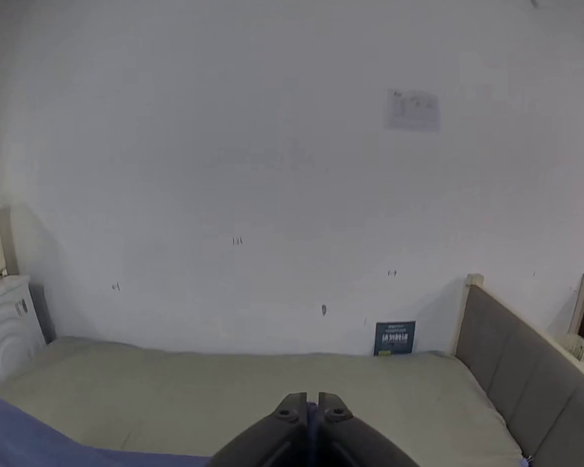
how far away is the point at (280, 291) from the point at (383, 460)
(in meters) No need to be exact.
about 1.08 meters

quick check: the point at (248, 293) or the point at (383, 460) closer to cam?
the point at (383, 460)

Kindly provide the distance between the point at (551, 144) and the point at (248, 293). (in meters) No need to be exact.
about 1.54 meters

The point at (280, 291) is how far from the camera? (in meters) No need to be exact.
about 1.12 meters

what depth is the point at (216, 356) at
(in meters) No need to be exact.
about 1.10 meters

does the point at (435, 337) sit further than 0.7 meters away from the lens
yes

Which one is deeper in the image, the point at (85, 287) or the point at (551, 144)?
the point at (85, 287)

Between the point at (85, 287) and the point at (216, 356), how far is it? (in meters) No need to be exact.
about 0.79 meters

